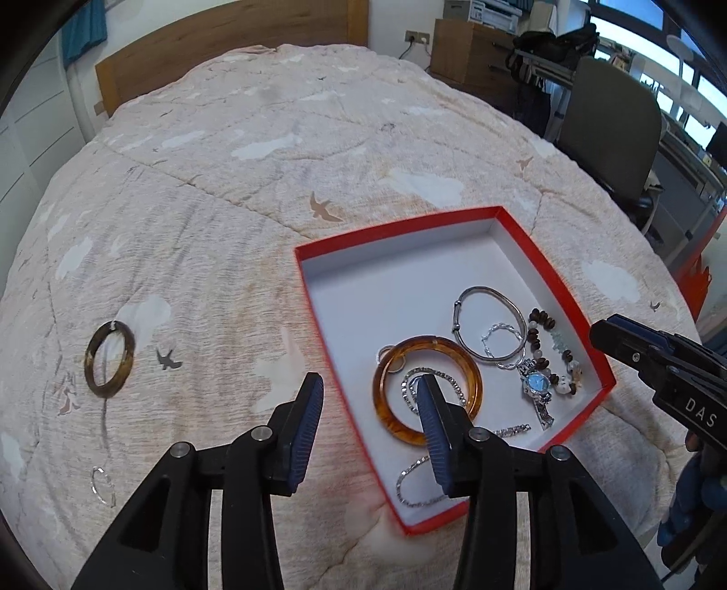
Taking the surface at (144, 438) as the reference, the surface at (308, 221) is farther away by 0.12 m.
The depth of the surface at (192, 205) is 0.29 m.
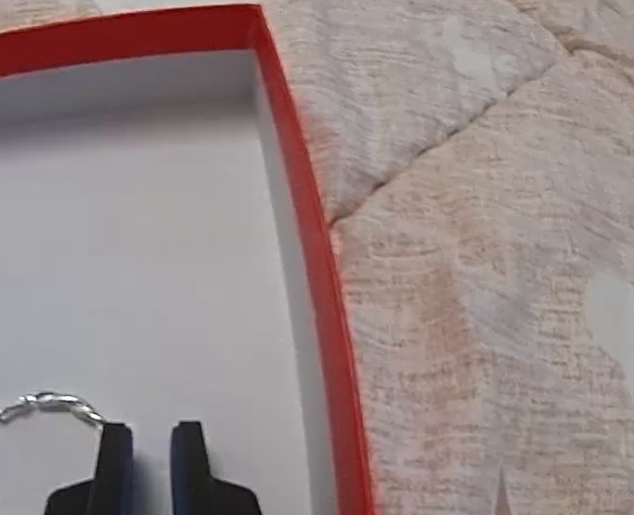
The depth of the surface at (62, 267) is 0.14 m.
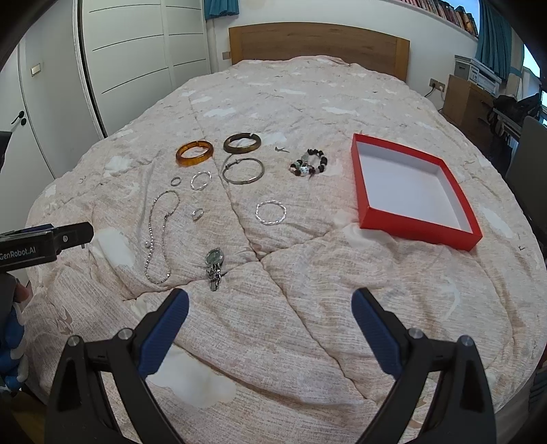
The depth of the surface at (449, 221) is 0.25 m.
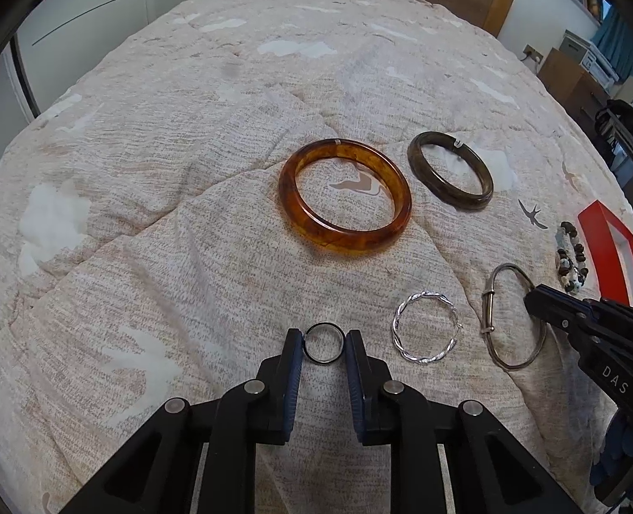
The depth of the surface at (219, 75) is 0.20 m.
